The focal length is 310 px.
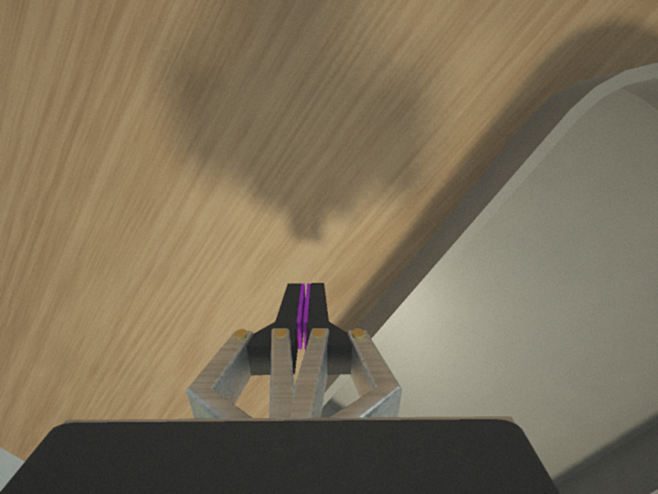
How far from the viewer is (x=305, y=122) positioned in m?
0.162

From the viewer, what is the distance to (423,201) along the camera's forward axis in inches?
6.64

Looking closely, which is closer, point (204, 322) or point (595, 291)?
point (595, 291)

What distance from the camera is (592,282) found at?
0.169 metres

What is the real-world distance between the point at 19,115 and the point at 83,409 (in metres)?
0.242

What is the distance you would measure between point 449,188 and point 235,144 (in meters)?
0.120

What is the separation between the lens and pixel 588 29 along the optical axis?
0.133 meters

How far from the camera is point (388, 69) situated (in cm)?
14.9

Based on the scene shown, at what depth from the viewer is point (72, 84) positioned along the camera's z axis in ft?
0.563

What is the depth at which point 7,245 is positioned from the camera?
218 mm

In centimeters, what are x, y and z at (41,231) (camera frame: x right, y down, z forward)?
(-19.8, -1.0, 21.0)

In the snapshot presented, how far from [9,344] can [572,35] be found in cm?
43.0

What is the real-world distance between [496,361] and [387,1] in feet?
0.686

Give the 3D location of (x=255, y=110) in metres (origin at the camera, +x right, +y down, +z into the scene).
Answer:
(-0.039, -0.073, 0.164)

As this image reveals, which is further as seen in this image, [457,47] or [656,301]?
[656,301]

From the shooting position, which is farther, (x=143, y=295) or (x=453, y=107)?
(x=143, y=295)

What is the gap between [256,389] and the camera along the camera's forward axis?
0.235m

